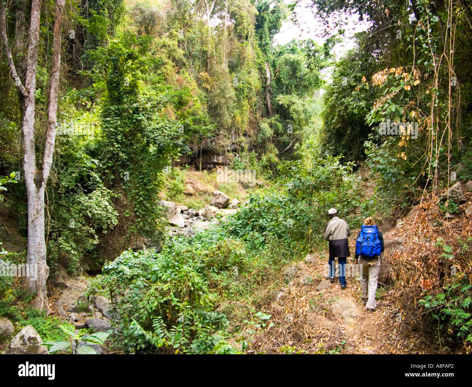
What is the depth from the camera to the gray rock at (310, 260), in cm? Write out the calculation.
Edges: (304, 259), (316, 259)
True size parallel to the image plane ≈ 33.4 cm
Apparent size = 316 - 304 = 12 px
Focal length ≈ 320 px
Distance = focal length × true size / apparent size = 320 × 33.4 / 12 = 890.7 cm
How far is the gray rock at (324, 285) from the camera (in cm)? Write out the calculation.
Edges: (316, 287), (332, 284)
True size parallel to the image plane ≈ 35.9 cm
Apparent size = √((332 - 316)² + (287 - 284)²) = 16 px
Distance = focal length × true size / apparent size = 320 × 35.9 / 16 = 718.0 cm
